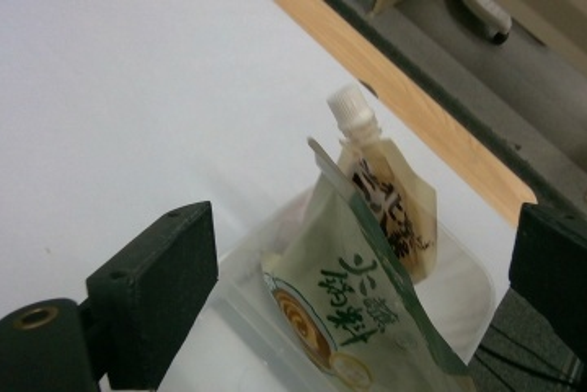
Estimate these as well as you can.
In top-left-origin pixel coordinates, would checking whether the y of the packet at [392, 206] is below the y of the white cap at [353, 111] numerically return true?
no
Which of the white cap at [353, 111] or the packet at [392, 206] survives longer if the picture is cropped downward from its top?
the packet
